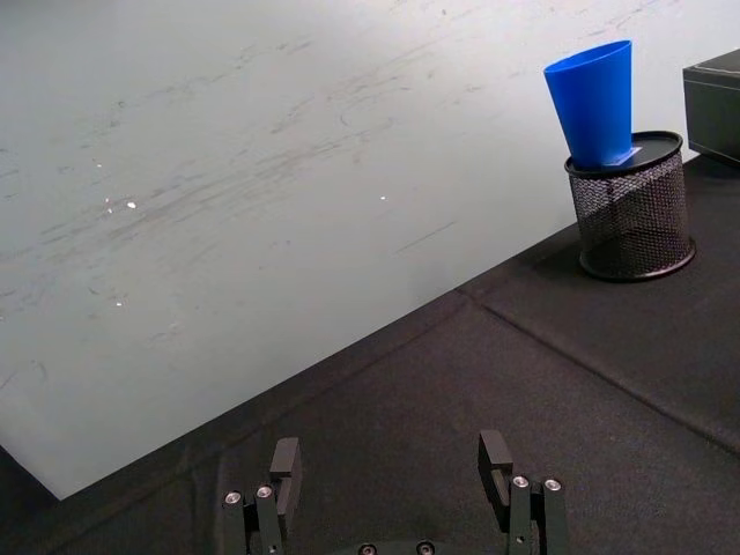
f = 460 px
For point <542, 524> and the blue cup located at <597, 105>, which is farther from the camera? Return JSON. Answer: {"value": "blue cup located at <597, 105>"}
In this picture, how far from the camera is point <162, 387>? Report lengths in centimetres. Return JSON. Answer: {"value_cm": 68.3}
How far back from the lens is point <636, 254>? Report lengths in centimetres. Return JSON. Answer: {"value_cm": 36.1}
At what distance from the camera does point <621, 483> appear? Report lengths in centimetres. Return JSON. Answer: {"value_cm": 23.1}
